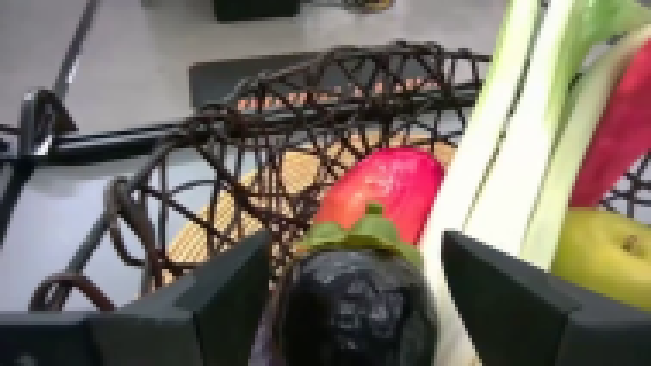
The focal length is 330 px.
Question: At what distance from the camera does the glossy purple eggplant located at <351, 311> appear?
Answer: 0.102 metres

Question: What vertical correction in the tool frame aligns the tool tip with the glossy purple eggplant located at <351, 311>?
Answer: down by 0.016 metres

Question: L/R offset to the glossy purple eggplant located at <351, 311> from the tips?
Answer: left by 0.003 metres

